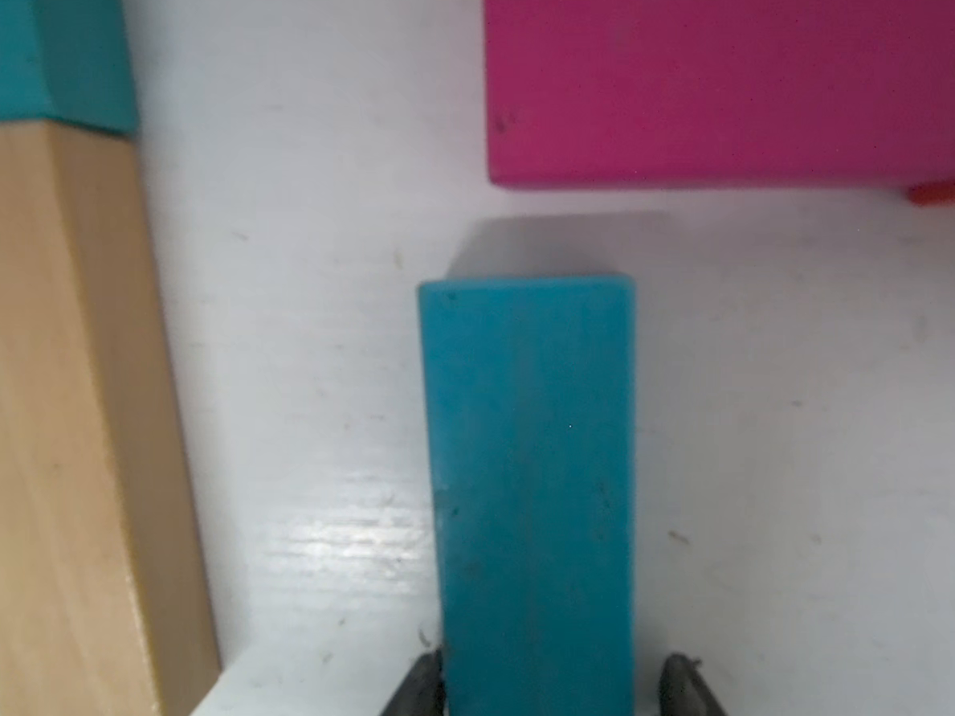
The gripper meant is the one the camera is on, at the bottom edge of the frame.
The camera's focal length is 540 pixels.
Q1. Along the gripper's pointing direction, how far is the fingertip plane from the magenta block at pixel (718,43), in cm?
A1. ~1.6 centimeters

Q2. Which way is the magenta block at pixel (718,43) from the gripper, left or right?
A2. Right

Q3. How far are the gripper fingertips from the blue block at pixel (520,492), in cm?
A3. ~4.1 centimeters

